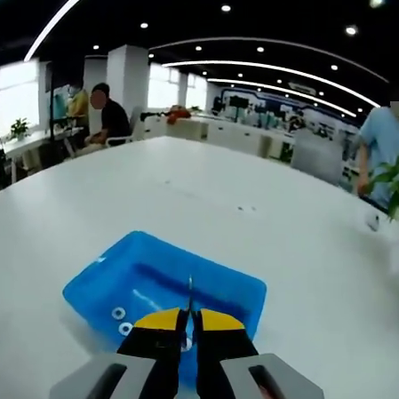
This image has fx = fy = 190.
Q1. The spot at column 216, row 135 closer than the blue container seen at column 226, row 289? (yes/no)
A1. No.

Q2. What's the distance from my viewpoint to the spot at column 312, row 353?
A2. 13.2 cm.

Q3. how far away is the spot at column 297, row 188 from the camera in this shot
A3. 57.9 cm.

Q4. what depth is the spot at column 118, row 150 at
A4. 75.3 cm.

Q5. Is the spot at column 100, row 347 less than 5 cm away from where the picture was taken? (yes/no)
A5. No.

